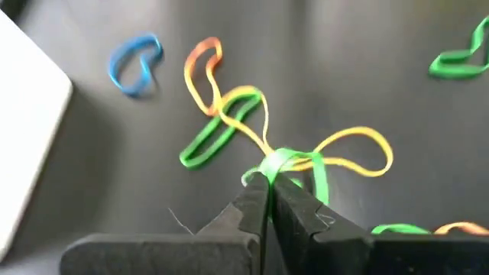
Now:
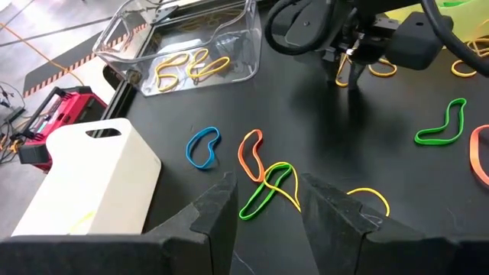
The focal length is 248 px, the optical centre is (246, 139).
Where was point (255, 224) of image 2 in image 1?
[203, 173]
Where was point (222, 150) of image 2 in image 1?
[163, 69]
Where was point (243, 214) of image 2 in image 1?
[187, 159]
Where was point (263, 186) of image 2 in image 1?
[219, 121]
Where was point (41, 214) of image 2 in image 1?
out of view
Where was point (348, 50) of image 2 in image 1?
out of view
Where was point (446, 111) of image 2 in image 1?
[474, 33]
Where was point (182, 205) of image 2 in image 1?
[100, 144]
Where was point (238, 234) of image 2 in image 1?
[178, 186]
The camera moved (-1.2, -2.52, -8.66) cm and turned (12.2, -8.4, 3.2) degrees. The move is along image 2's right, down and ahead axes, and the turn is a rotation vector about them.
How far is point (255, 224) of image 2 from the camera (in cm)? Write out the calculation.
In image 1: (203, 173)
Lens distortion: small
Corrected for the turn = (203, 173) rotated by (-12.2, 8.4, -3.2) degrees = (242, 230)
Shift in x = 242 - 255 = -13 px
Pixels from centre = 242 - 246 = -4 px
Depth = (focal length · move right - pixels from centre · move ahead) / shift = (248 · (-1.2) - (-4) · (-8.66)) / (-13) = (-297.6 - 34.64) / (-13) = -332.24 / (-13) = 25.6 cm
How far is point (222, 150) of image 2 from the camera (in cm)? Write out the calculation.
In image 1: (163, 69)
Lens distortion: small
Corrected for the turn = (163, 69) rotated by (-12.2, 8.4, -3.2) degrees = (202, 129)
Shift in y = 129 - 150 = -21 px
Pixels from centre = 129 - 139 = -10 px
Depth = (focal length · move down - pixels from centre · move ahead) / shift = (248 · (-2.52) - (-10) · (-8.66)) / (-21) = (-624.96 - 86.6) / (-21) = -711.56 / (-21) = 33.9 cm
